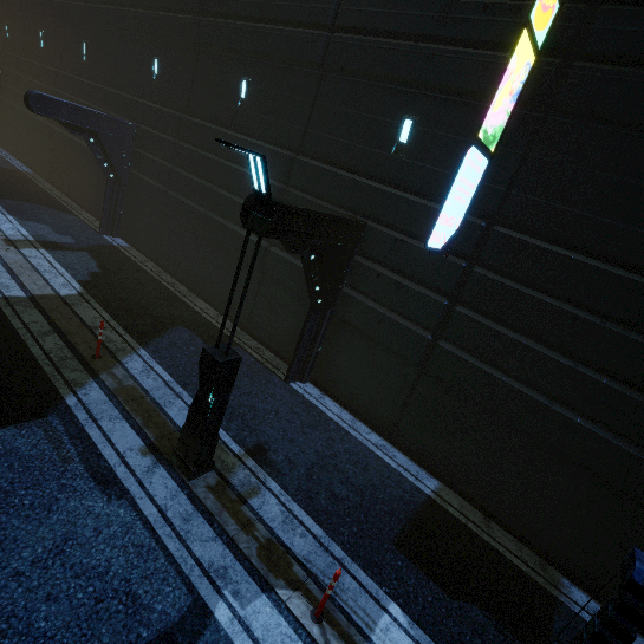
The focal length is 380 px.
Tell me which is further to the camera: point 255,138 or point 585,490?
point 255,138

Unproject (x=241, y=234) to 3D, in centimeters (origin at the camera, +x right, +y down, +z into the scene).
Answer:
(-265, -291, 1249)

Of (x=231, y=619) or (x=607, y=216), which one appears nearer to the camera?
(x=231, y=619)

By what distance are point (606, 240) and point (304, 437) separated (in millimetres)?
7453

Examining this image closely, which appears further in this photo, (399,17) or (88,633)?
(399,17)

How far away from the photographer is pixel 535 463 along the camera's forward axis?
802 cm

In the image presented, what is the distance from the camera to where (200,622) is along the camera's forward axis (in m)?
5.08

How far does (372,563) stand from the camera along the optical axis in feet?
21.8

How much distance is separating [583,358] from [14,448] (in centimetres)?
1018

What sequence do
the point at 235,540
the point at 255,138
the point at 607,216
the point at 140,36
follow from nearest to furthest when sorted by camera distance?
1. the point at 235,540
2. the point at 607,216
3. the point at 255,138
4. the point at 140,36

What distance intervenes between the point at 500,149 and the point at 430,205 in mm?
1776

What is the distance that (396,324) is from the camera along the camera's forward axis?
371 inches

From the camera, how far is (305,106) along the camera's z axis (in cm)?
1071

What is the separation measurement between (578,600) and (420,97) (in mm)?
11067

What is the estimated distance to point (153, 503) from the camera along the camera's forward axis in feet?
20.8

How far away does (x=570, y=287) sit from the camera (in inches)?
281

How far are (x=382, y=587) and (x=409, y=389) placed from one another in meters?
4.41

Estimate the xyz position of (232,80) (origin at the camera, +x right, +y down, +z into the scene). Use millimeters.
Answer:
(-2984, -8042, 12389)

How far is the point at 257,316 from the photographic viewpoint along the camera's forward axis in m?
12.7

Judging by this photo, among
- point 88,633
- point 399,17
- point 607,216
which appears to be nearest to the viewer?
point 88,633

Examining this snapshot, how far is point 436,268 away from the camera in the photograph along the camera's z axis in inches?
341

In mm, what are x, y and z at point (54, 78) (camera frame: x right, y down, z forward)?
(-14209, -12992, 20066)

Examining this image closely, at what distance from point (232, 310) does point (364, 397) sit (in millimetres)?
5836
